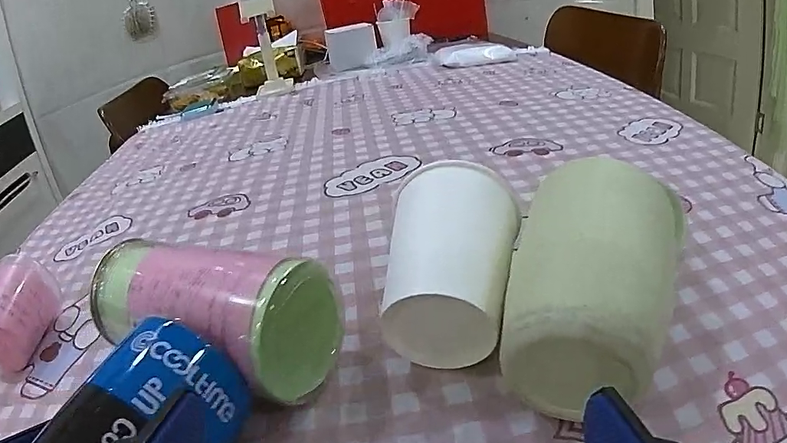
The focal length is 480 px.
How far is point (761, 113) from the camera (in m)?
1.62
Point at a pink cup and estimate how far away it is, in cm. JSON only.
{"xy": [18, 303], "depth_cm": 25.7}
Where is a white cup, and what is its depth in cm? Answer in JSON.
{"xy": [457, 211], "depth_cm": 22.3}
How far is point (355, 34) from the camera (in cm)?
89.3
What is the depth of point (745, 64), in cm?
158.8
